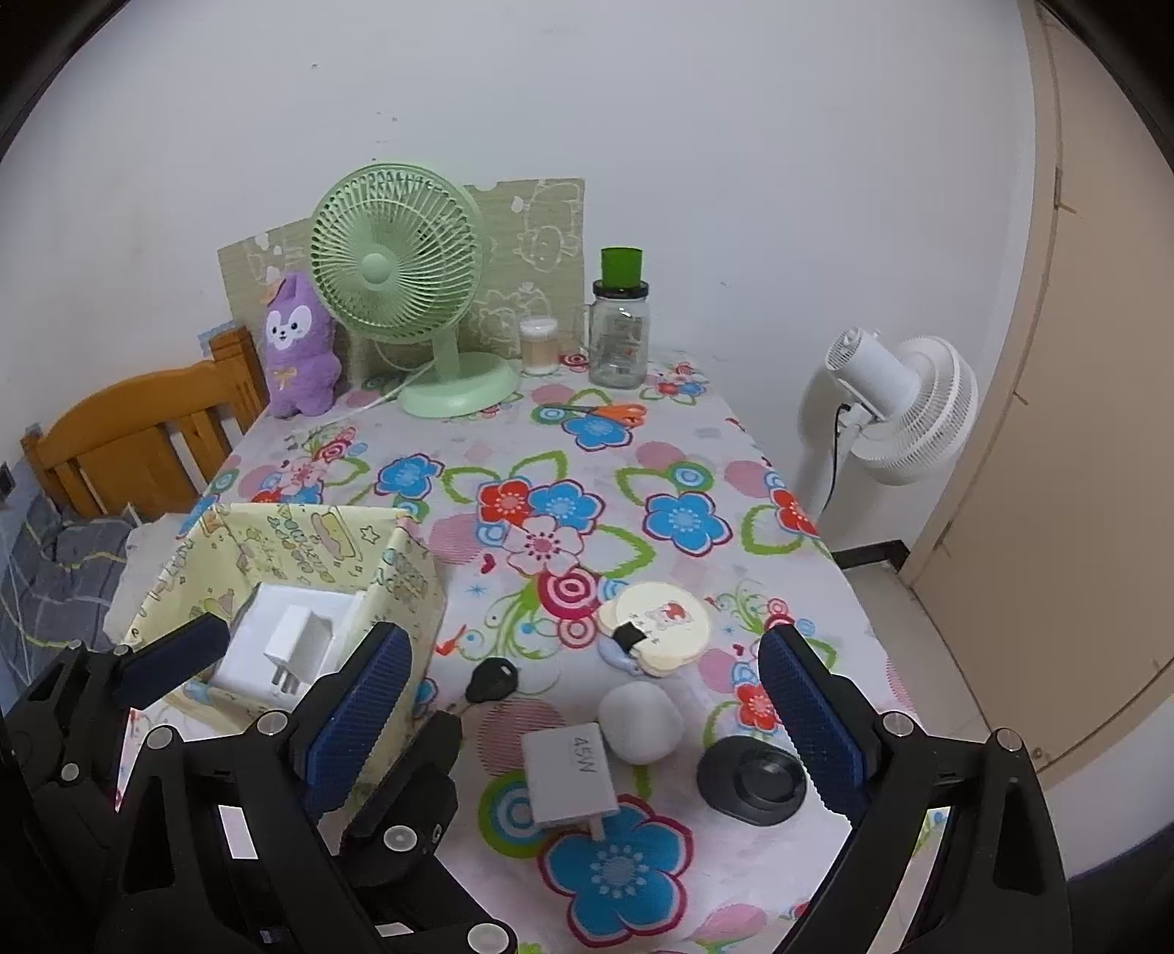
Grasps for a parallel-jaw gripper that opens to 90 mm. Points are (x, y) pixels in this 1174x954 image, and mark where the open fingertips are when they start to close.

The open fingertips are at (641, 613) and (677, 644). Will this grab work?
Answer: No

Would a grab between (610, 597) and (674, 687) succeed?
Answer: Yes

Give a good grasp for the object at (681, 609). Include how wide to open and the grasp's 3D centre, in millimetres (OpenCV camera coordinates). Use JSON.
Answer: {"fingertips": [[591, 618], [715, 642]], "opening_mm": 90, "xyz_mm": [49, 91, 309]}

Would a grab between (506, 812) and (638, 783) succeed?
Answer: Yes

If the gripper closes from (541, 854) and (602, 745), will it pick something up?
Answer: No

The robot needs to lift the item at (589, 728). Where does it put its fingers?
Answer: [[511, 797], [628, 780]]

